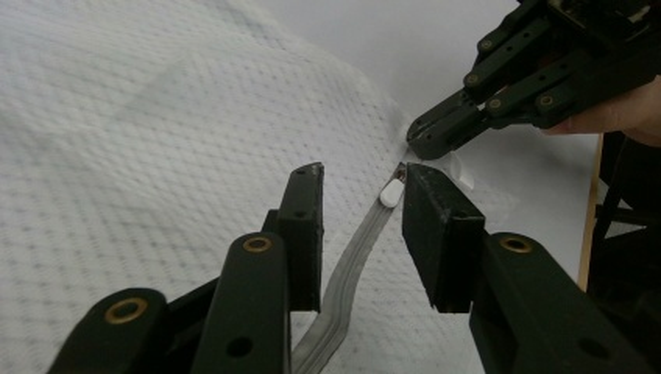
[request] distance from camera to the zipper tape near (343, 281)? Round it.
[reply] 16 centimeters
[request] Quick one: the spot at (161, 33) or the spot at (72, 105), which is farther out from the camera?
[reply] the spot at (161, 33)
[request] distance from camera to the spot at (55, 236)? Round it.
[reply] 13 centimeters
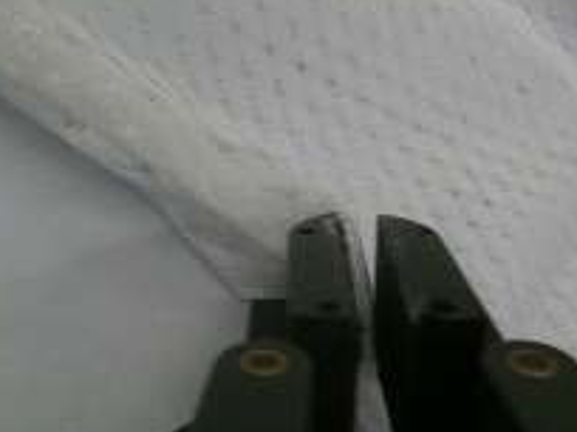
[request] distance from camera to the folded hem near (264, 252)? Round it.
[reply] 12 centimeters
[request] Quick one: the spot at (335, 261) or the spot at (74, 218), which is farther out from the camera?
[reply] the spot at (74, 218)
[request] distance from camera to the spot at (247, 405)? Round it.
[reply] 7 centimeters
